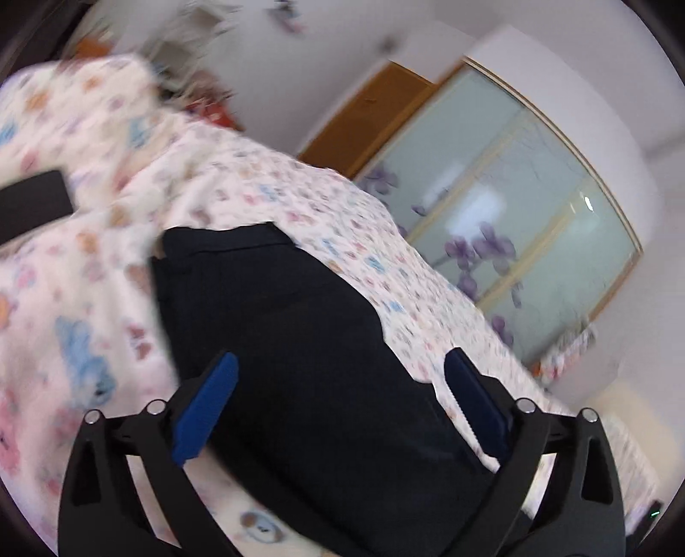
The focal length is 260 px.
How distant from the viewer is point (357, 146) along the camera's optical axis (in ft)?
8.445

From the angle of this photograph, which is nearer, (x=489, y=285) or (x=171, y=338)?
(x=171, y=338)

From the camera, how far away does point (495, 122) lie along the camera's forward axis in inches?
68.14

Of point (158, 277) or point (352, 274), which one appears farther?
point (352, 274)

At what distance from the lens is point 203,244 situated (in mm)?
197

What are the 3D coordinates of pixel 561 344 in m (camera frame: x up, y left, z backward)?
(-0.525, -1.808, -1.560)

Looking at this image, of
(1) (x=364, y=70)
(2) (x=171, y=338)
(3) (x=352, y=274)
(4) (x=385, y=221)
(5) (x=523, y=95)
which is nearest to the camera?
(2) (x=171, y=338)

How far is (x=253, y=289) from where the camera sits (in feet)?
0.675

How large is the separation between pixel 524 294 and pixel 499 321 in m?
0.320

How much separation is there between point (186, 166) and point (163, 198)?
0.245 feet

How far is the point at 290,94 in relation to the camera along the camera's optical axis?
2168 millimetres

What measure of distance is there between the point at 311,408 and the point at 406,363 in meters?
0.234

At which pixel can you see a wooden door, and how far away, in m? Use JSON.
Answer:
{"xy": [367, 107], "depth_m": 2.659}

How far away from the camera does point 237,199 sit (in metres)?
0.350

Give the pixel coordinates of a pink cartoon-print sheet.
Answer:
(86, 266)

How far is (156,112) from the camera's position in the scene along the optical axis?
0.801 feet

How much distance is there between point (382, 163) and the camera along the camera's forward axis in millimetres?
2197

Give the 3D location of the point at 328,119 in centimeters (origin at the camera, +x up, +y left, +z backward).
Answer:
(203.4, 16.8, -287.7)

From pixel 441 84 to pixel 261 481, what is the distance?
2768 millimetres
